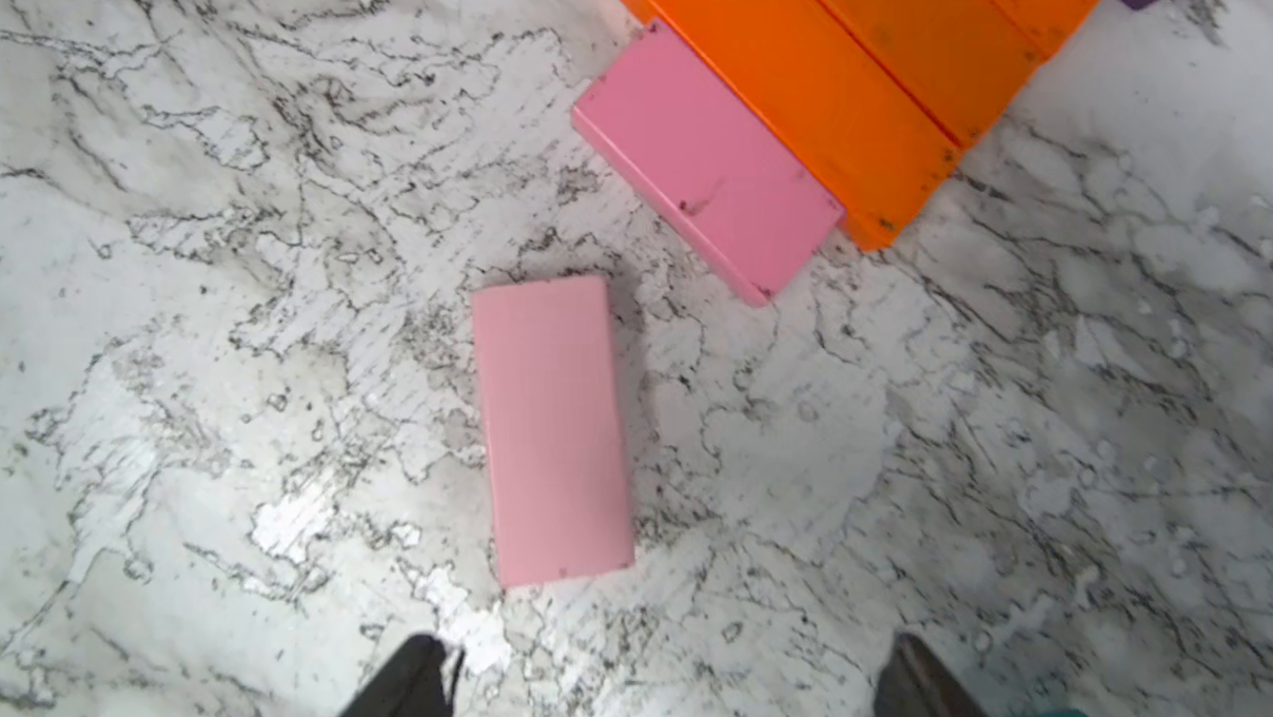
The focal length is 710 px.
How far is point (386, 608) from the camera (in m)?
0.16
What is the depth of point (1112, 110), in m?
0.19
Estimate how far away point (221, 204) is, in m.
0.16
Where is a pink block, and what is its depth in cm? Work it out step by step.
Location: (662, 114)
Endpoints: (611, 65), (803, 264)
Span in pixels = sqrt((803 - 611)^2 + (264 - 65)^2) = 277 px
Actual span ≈ 6.0 cm
Depth = focal length * actual span / span in pixels = 710 * 6.0 / 277 = 15.4 cm
